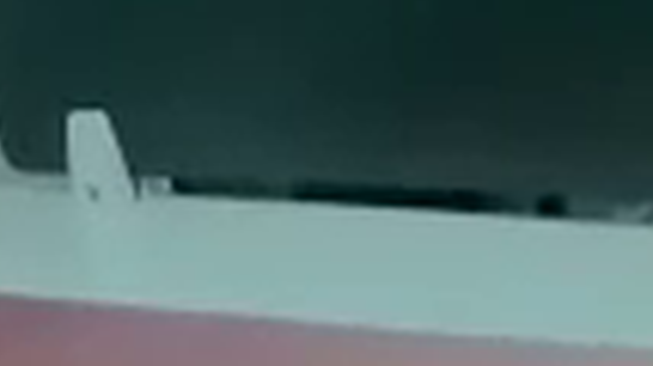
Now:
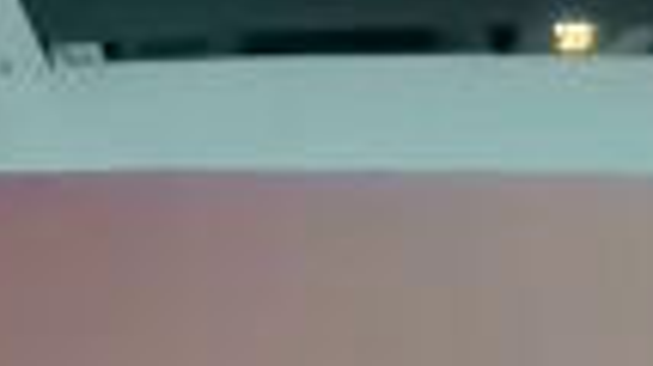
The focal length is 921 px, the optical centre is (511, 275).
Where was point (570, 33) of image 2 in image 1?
[628, 206]
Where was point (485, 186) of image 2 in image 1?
[557, 354]
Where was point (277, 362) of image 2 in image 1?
out of view
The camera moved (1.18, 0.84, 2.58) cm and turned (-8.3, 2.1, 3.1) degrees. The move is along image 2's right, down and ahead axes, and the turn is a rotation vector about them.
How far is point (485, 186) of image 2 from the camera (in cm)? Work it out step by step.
Match in image 1: (557, 354)
Lens distortion: small
Corrected for the turn = (557, 354) rotated by (8.3, -2.1, -3.1) degrees = (524, 219)
Parallax in x = 524 - 485 = 39 px
Pixels from centre = 524 - 511 = 13 px
Depth = (focal length * move right - pixels from centre * move ahead) / parallax = (921 * 1.18 - 13 * 2.58) / 39 = (1086.78 - 33.54) / 39 = 1053.24 / 39 = 27.0 cm
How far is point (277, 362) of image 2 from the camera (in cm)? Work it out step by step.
Match in image 1: out of view, so can't triangulate
Estimated depth: about 20.6 cm
